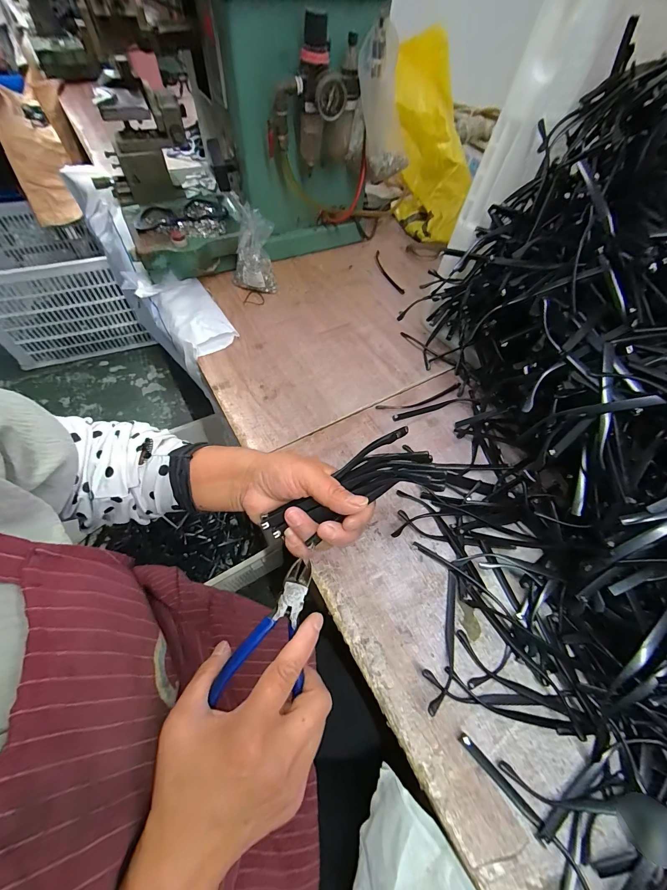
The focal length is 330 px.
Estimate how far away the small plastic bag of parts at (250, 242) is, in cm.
55.0
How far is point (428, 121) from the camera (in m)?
0.601
